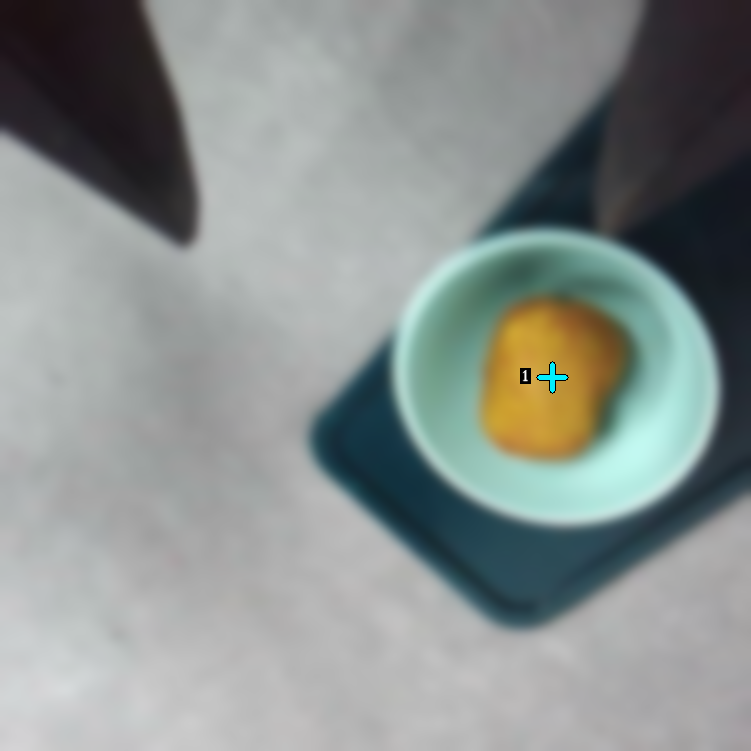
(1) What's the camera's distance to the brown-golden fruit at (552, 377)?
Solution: 304 mm.
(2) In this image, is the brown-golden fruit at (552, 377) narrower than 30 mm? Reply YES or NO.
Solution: NO.
